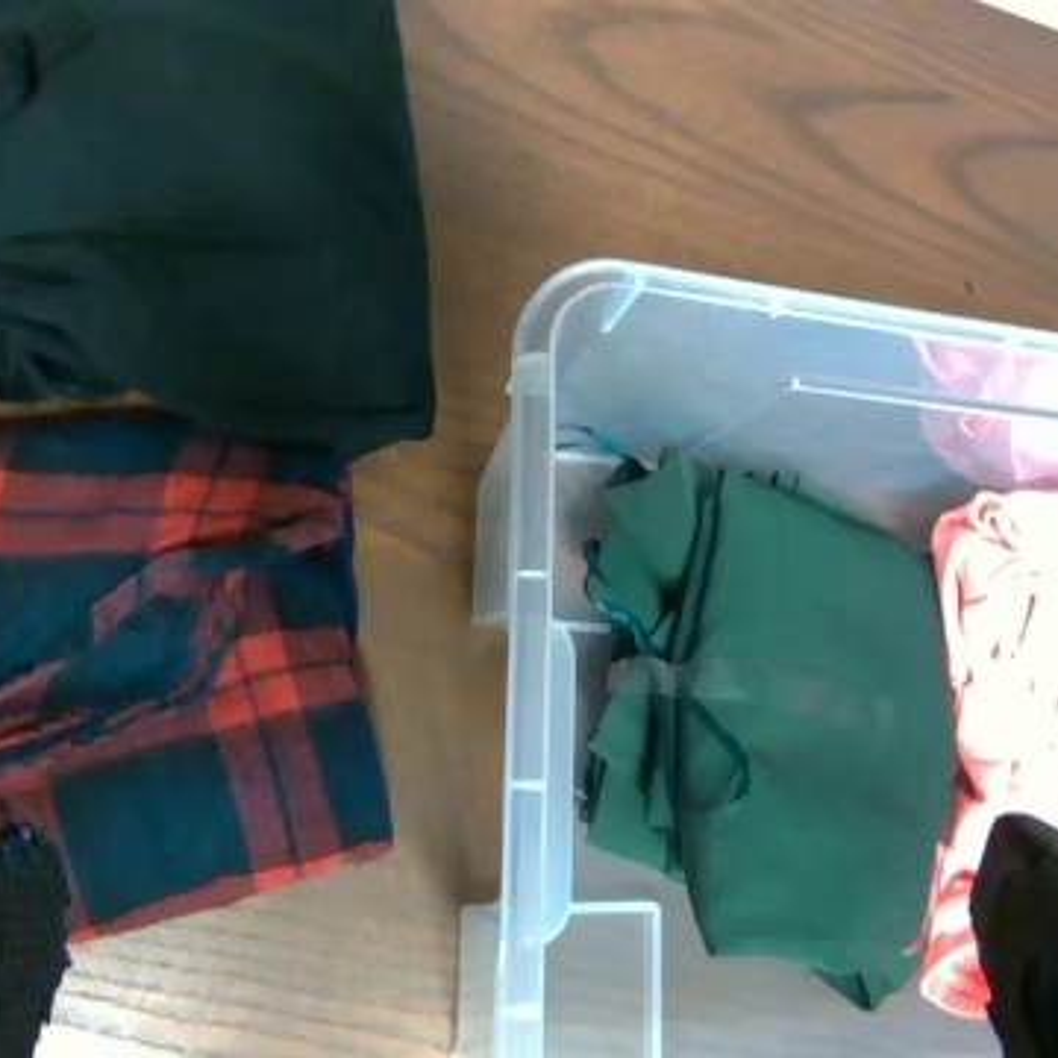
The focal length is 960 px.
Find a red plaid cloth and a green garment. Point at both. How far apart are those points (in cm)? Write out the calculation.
Red plaid cloth: at (54, 598), depth ≈ 29.8 cm
Green garment: at (771, 765), depth ≈ 32.0 cm
Offset in the image plane ≈ 23.8 cm
Depth offset = 32.0 - 29.8 = 2.2 cm
Straight-line distance = √(offset in the image plane² + depth offset²) = √(23.8² + 2.2²) = 23.9 cm
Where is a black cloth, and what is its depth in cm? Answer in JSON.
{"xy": [27, 195], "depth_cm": 30.3}
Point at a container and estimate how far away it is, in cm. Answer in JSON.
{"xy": [889, 401], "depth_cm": 32.4}
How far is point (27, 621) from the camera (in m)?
0.295
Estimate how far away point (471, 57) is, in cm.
41.6
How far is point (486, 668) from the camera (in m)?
0.368
